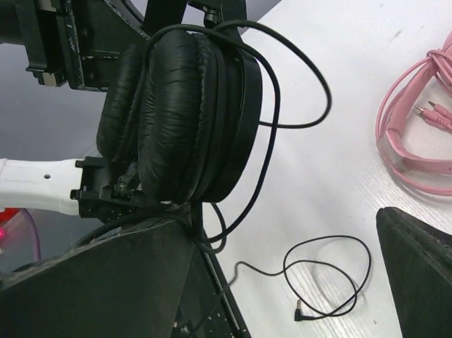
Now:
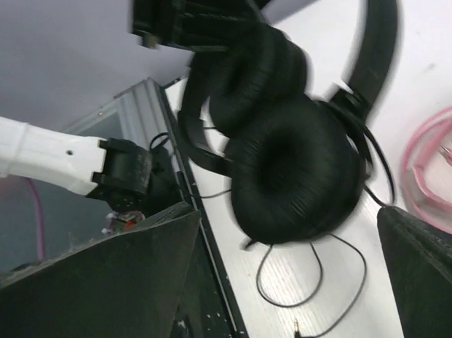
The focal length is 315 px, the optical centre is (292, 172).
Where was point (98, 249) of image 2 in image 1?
on the gripper
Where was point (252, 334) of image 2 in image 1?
[253, 327]
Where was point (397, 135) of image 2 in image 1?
[370, 107]
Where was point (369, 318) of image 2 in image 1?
[366, 294]
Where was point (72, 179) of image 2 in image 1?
[55, 200]
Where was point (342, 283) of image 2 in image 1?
[335, 263]
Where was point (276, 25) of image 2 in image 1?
[246, 30]
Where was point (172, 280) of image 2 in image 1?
on the gripper
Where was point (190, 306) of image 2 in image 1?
[191, 311]
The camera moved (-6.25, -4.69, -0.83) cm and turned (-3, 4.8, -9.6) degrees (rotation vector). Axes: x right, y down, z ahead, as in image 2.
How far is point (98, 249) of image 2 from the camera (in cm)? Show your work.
In image 1: it moves with the camera, so can't triangulate
Depth ≈ 8.8 cm
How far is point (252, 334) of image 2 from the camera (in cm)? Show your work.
In image 1: (253, 327)
Lens distortion: small
Without the rotation = (253, 327) rotated by (3, -4.8, 9.6) degrees = (203, 299)
Parallax in x = 203 - 252 = -49 px
Pixels from centre = 203 - 292 = -89 px
Depth = (focal length * move right - pixels from centre * move ahead) / parallax = (315 * (-6.25) - (-89) * (-0.83)) / (-49) = (-1968.75 - 73.87) / (-49) = -2042.62 / (-49) = 41.7 cm
